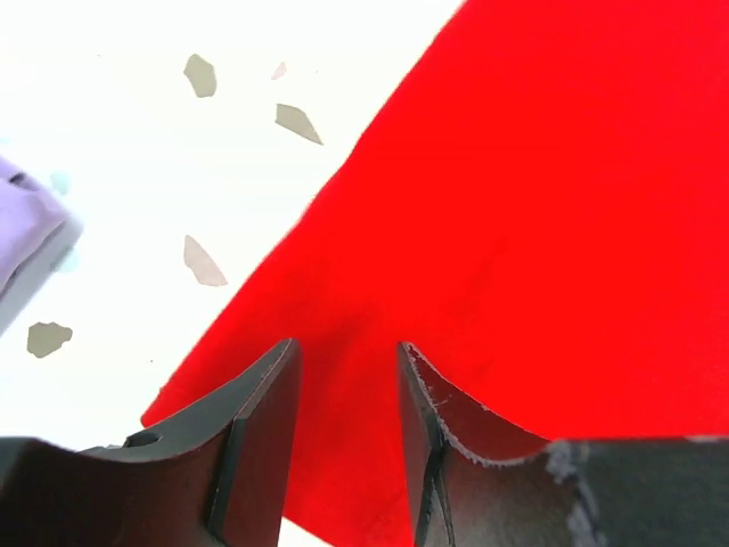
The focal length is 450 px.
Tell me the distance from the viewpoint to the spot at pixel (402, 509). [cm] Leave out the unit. 20.5
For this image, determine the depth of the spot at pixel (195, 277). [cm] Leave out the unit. 19.3
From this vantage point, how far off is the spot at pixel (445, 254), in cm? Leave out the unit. 19.7
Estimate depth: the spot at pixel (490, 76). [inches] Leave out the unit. 7.6
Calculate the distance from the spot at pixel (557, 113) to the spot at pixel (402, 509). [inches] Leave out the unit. 7.7
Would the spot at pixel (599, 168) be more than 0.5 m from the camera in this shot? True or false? false
